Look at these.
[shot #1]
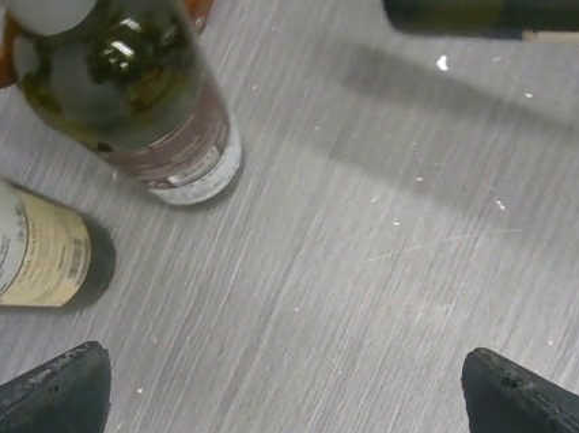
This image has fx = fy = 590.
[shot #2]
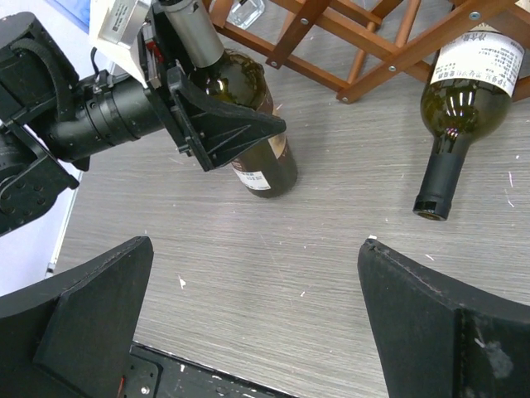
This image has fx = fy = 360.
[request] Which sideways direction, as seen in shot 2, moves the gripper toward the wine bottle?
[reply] right
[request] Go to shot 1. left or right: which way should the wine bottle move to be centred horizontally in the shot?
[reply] right
